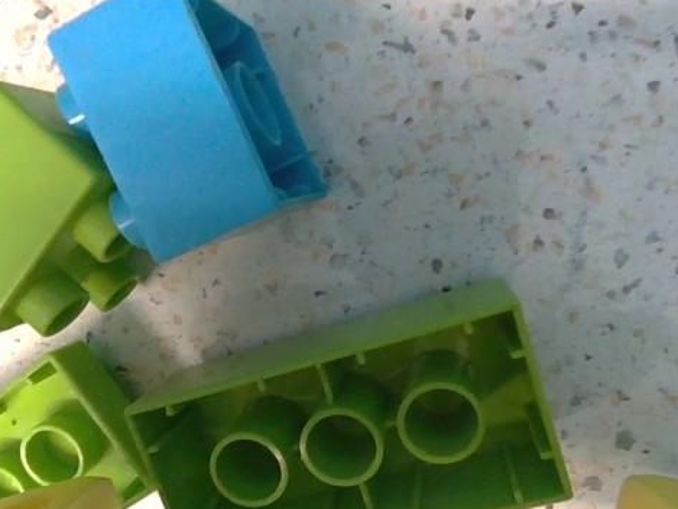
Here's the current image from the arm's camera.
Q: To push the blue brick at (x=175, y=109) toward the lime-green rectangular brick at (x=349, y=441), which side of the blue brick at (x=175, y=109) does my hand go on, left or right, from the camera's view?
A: left
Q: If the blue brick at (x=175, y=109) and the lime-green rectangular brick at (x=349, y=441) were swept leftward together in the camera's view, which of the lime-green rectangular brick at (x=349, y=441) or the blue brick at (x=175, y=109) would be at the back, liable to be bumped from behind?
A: the lime-green rectangular brick
